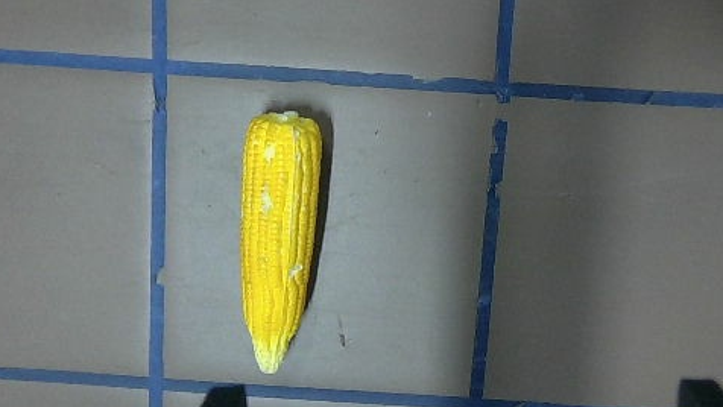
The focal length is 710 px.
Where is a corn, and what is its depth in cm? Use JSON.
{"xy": [281, 152], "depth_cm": 43.9}
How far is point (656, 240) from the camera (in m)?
0.496
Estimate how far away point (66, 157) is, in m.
0.491
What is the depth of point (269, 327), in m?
0.468
